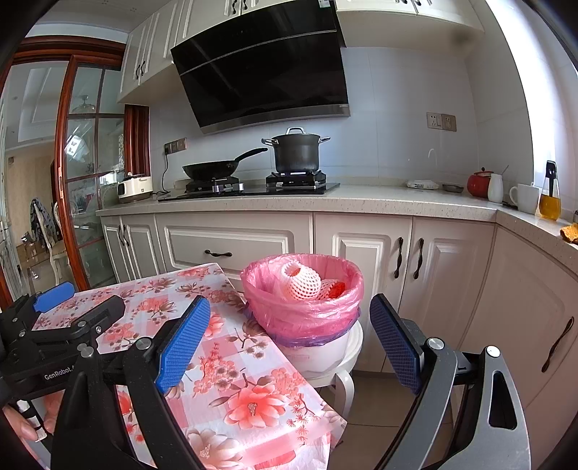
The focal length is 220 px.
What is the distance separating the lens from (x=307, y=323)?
358 millimetres

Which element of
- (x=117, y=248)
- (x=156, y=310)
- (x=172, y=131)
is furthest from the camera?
(x=172, y=131)

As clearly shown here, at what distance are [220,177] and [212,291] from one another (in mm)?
684

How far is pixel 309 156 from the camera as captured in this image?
85.3 centimetres

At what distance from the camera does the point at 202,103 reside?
1069mm

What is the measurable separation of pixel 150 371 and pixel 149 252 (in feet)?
3.864

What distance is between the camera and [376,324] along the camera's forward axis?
0.112 metres

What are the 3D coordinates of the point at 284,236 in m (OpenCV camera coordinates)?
(-0.019, -0.007, 0.720)

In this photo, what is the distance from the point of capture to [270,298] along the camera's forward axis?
36.7cm

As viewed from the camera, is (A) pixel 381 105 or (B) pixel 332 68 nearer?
(B) pixel 332 68

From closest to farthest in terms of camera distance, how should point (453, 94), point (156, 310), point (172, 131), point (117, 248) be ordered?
point (156, 310)
point (453, 94)
point (117, 248)
point (172, 131)

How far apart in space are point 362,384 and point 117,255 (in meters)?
1.628

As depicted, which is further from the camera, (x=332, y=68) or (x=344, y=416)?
(x=332, y=68)

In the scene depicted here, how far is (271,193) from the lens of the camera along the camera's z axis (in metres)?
0.769

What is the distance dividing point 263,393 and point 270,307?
0.147 metres

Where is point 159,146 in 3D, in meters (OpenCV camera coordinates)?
(-1.083, -0.760, 1.504)

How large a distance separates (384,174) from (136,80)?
1751 mm

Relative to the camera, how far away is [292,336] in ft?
1.201

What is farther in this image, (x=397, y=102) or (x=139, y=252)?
(x=139, y=252)

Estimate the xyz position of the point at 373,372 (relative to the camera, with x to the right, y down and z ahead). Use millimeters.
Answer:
(362, 583, 798)

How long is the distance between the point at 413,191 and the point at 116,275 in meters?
1.923

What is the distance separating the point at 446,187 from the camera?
2.905 feet

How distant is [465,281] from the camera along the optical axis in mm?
550
